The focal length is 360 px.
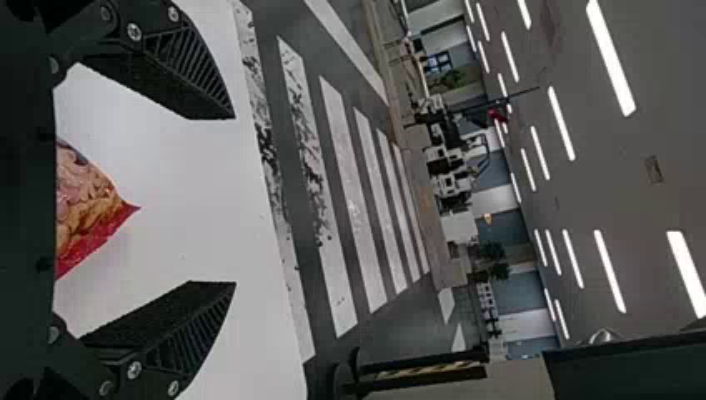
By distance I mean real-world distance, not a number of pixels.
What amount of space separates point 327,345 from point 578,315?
341.24 inches

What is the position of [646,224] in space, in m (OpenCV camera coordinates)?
(3.069, 0.274, 3.817)

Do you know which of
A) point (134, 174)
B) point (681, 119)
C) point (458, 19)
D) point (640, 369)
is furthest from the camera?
point (458, 19)

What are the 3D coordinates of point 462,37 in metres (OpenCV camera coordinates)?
(4.385, -6.833, 15.279)

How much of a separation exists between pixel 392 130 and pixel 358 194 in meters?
2.946

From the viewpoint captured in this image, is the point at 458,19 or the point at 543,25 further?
the point at 458,19

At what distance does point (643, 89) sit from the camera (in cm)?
316.8

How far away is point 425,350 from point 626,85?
3.647m

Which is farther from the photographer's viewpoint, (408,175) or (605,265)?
(408,175)

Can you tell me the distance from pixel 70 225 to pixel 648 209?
15.387 ft

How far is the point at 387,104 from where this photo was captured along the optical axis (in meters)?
6.698

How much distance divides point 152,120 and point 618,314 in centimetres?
704.1

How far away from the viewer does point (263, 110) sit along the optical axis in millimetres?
2275

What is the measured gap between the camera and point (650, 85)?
3053 mm

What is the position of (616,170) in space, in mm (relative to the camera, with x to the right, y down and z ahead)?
(3044, -326, 4229)

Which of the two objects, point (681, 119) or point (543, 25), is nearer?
point (681, 119)

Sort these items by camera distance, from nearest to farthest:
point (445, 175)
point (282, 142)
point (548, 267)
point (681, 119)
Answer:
point (282, 142) → point (681, 119) → point (445, 175) → point (548, 267)

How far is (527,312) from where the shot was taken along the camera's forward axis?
13.871 m

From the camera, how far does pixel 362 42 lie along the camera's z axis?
588.9 centimetres

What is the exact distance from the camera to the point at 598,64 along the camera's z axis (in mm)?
3960

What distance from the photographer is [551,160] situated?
7.215 metres

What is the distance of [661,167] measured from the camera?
3.226 m

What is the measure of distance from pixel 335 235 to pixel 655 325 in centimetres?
426.3
